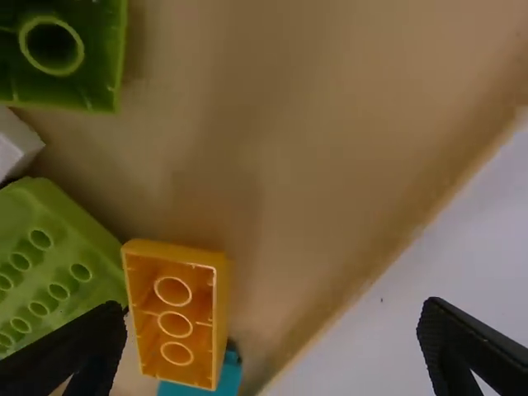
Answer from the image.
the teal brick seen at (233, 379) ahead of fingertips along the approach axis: 2.0 cm.
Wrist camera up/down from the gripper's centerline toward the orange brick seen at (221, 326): Down.
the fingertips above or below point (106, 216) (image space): Below.
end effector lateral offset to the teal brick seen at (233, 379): Left by 1.7 cm.
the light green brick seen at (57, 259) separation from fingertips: 7.9 cm.
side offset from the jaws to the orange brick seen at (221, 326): Left by 1.9 cm.
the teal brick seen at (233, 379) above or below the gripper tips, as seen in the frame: Below.
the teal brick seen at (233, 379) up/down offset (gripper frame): Down by 5.8 cm.
